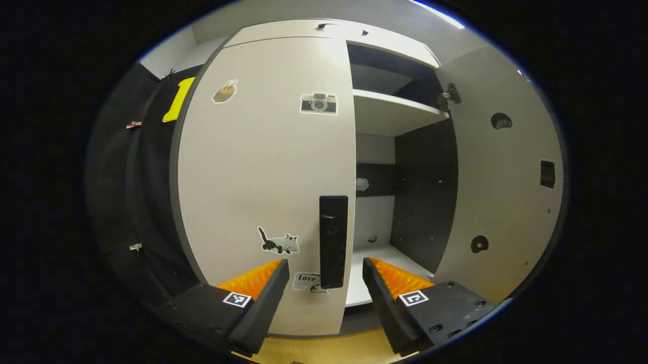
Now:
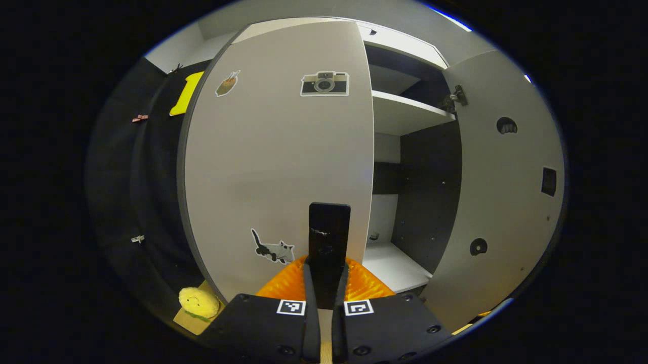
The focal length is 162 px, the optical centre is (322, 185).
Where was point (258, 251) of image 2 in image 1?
[264, 246]
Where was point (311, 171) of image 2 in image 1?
[310, 173]
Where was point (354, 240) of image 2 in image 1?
[351, 234]
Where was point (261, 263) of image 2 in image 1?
[267, 259]
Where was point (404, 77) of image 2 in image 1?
[397, 76]
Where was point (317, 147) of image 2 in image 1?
[315, 152]
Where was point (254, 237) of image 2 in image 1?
[261, 234]
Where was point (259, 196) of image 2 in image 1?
[265, 196]
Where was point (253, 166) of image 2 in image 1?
[258, 169]
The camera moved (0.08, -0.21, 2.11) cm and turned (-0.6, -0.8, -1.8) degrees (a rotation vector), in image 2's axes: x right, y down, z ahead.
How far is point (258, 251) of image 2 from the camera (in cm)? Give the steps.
Same point in image 1: (264, 246)
Lens distortion: too large to triangulate
Depth ~ 17.0 cm
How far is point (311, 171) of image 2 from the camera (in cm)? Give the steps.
Same point in image 1: (310, 173)
Lens distortion: small
Corrected for the turn = (310, 173) rotated by (0.6, 0.8, 1.8) degrees = (313, 171)
Disparity in x = 313 - 311 = 2 px, too small to triangulate
Depth ~ 16.7 cm
